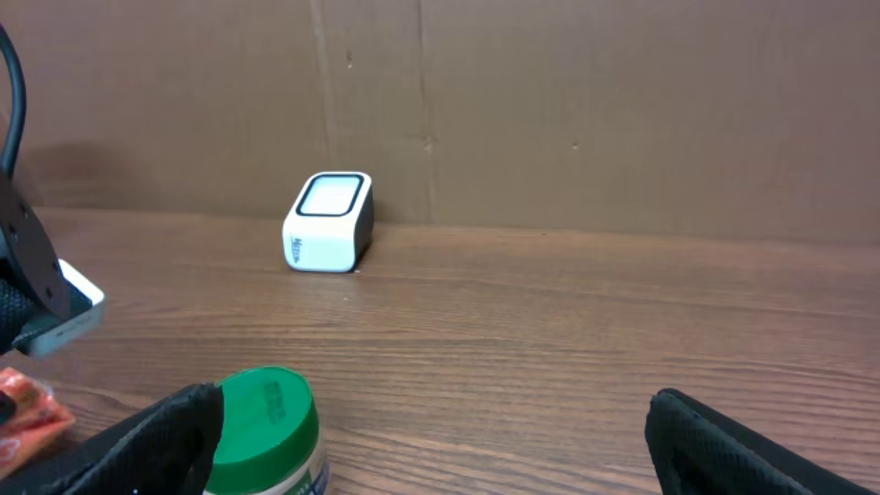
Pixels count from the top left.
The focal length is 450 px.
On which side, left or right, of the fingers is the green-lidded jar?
left
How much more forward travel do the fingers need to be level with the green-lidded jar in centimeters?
approx. 7.9 cm
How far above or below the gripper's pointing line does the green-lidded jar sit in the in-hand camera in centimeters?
down: 10.9 cm
